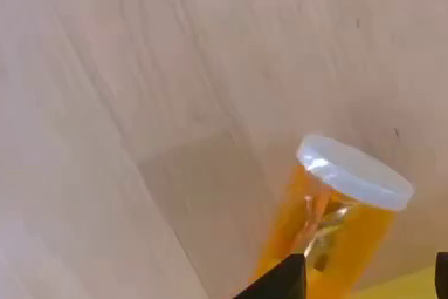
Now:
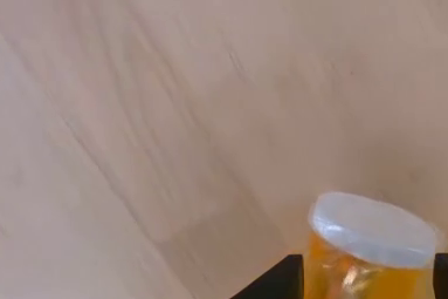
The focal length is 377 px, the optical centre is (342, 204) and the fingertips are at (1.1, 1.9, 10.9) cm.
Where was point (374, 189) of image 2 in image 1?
[358, 140]
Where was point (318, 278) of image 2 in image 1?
[298, 210]
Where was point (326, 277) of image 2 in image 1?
[306, 209]
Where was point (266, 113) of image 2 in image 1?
[267, 49]
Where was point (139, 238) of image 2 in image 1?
[122, 153]
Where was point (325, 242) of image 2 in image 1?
[309, 173]
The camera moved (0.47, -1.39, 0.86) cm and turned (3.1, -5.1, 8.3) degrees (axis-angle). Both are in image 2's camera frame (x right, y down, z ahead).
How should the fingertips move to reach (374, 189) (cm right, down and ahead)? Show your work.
In image 1: (358, 140)
Lens distortion: small
With the camera's turn undone = (358, 140) rotated by (-3.1, 5.1, -8.3) degrees = (384, 156)
Parallax in y = 156 - 189 = -33 px
Pixels from centre = 156 - 204 = -48 px
Depth = (focal length * move down - pixels from centre * move ahead) / parallax = (377 * (-1.39) - (-48) * 0.86) / (-33) = (-524.03 - (-41.28)) / (-33) = -482.75 / (-33) = 14.6 cm
Right of the camera = (x - centre x) * depth / focal length = (374 - 342) * 14.6 / 377 = 1.2 cm
Down from the camera = (y - centre y) * depth / focal length = (189 - 204) * 14.6 / 377 = -0.6 cm
Offset = (right, down, depth) - fingertips = (1.2, -0.6, 14.6) - (1.1, 1.9, 10.9) = (0.1, -2.5, 3.7) cm
If I closed now, would that point be between the fingertips? no
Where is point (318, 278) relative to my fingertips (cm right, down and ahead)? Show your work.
In image 1: (298, 210)
Lens distortion: small
With the camera's turn undone = (298, 210) rotated by (-3.1, 5.1, -8.3) degrees = (334, 234)
Parallax in y = 234 - 278 = -44 px
Pixels from centre = 234 - 204 = 30 px
Depth = (focal length * move down - pixels from centre * move ahead) / parallax = (377 * (-1.39) - 30 * 0.86) / (-44) = (-524.03 - 25.8) / (-44) = -549.83 / (-44) = 12.5 cm
Right of the camera = (x - centre x) * depth / focal length = (318 - 342) * 12.5 / 377 = -0.8 cm
Down from the camera = (y - centre y) * depth / focal length = (278 - 204) * 12.5 / 377 = 2.5 cm
Offset = (right, down, depth) - fingertips = (-0.8, 2.5, 12.5) - (1.1, 1.9, 10.9) = (-1.9, 0.6, 1.6) cm
If I closed now, would that point be between the fingertips? maybe
